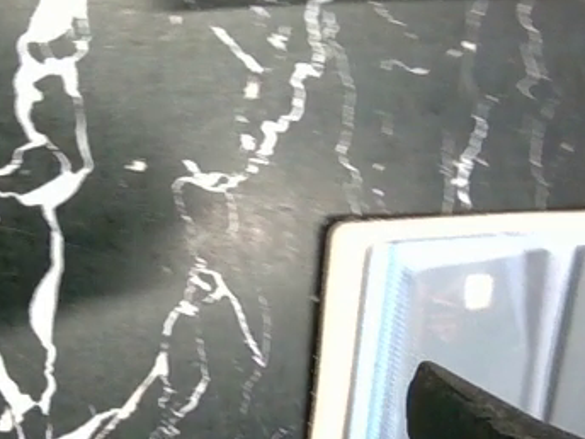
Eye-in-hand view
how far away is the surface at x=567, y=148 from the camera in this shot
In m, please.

~0.256 metres

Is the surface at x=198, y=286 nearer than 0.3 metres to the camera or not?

Yes

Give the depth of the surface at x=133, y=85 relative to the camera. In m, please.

~0.194 metres

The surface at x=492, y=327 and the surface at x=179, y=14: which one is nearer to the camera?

The surface at x=179, y=14

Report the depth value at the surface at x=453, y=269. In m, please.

~0.241 metres

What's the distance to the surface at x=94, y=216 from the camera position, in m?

~0.198 metres

